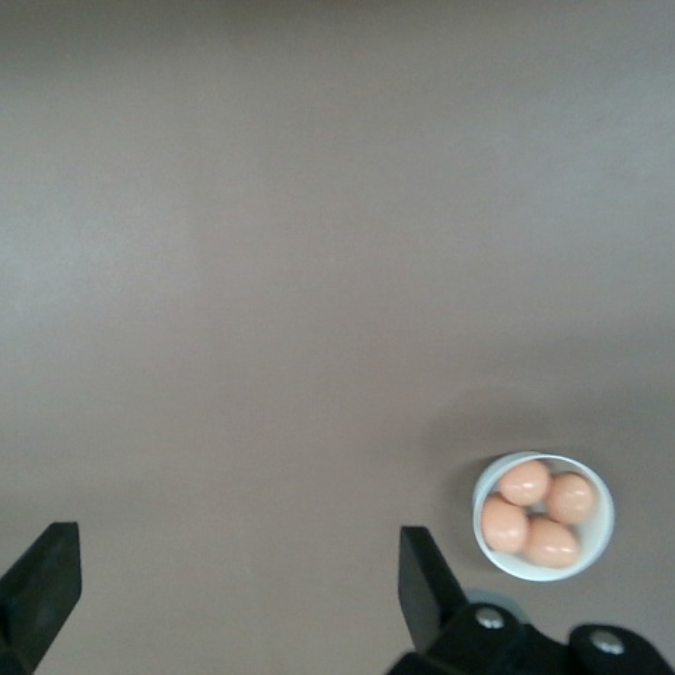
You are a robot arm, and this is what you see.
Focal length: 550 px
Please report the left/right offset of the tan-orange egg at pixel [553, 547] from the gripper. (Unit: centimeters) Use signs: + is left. -25.2
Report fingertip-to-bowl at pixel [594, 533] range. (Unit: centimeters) 44.6
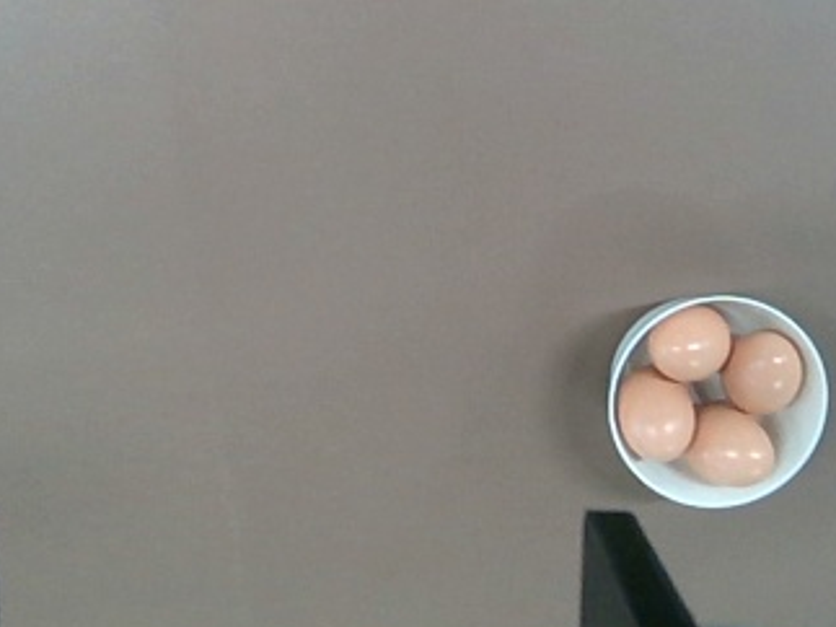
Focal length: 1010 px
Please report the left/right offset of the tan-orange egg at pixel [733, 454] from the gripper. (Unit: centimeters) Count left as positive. -20.9
